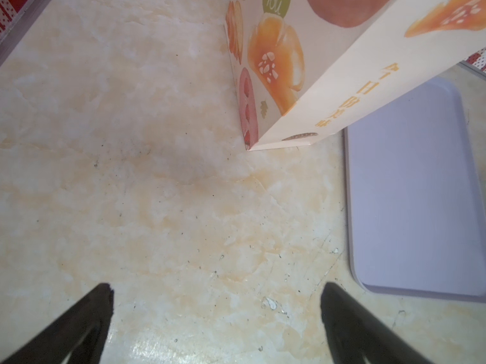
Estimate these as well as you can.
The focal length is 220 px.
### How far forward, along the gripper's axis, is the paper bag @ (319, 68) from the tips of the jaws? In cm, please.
11.9cm

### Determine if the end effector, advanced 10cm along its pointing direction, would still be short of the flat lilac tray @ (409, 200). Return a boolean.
True

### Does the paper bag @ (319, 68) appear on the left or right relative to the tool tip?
Right

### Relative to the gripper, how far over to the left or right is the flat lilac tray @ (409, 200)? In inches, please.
12.5in right

